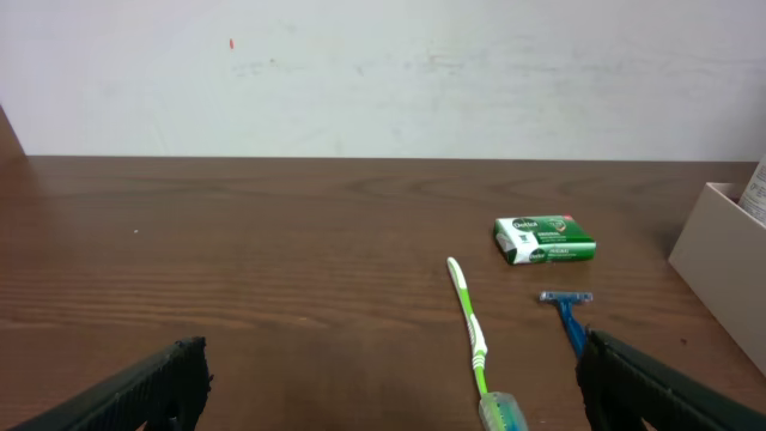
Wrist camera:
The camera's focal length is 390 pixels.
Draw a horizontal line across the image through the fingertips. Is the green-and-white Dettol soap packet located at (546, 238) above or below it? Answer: above
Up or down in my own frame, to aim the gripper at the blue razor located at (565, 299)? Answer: down
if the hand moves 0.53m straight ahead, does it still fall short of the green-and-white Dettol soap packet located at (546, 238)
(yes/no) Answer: no
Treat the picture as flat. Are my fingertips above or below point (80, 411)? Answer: above
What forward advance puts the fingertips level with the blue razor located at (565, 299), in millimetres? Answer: 202mm
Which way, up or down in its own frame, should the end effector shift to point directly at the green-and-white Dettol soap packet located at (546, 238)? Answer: down
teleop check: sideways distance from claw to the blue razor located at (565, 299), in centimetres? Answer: 15.7cm to the right
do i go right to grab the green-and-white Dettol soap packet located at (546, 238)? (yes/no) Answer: yes
